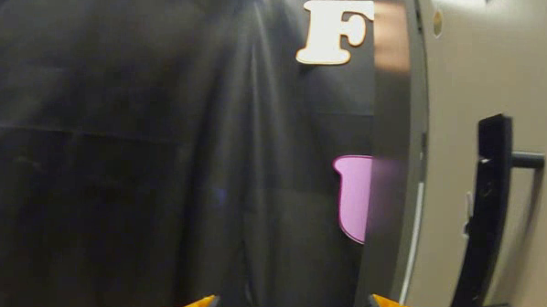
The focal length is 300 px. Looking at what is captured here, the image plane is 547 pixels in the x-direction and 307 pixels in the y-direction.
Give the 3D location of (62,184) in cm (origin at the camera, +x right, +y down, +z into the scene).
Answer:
(-26.9, 3.9, 29.9)

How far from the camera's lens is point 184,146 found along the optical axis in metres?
0.623

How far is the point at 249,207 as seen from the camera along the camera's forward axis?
0.871m

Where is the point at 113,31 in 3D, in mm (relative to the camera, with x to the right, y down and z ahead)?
(-243, -211, 358)

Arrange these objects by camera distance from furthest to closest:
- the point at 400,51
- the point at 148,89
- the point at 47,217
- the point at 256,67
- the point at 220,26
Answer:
the point at 256,67 → the point at 220,26 → the point at 148,89 → the point at 400,51 → the point at 47,217

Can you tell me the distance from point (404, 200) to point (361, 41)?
63.8 cm

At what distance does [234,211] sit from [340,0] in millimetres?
822

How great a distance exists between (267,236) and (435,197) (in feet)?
2.153

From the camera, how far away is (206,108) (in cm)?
72.4

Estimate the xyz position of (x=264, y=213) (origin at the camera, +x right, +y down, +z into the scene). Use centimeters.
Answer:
(-2.8, 20.3, 85.8)

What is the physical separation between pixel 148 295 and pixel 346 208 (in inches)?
21.34

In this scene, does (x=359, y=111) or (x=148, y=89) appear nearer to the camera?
(x=148, y=89)

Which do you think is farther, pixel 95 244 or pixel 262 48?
pixel 262 48

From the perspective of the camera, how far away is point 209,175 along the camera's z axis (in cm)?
77.0

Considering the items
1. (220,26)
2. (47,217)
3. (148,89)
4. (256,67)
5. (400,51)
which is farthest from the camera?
(256,67)

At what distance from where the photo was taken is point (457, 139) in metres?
0.230

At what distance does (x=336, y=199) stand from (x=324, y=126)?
0.236 metres

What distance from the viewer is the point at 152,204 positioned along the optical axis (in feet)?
1.678

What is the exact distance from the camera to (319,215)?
2.663 ft

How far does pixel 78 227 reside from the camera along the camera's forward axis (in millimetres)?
323

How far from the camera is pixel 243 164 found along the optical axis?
867 mm

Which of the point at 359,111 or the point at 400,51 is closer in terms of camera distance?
the point at 400,51

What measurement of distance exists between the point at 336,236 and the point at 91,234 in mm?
650
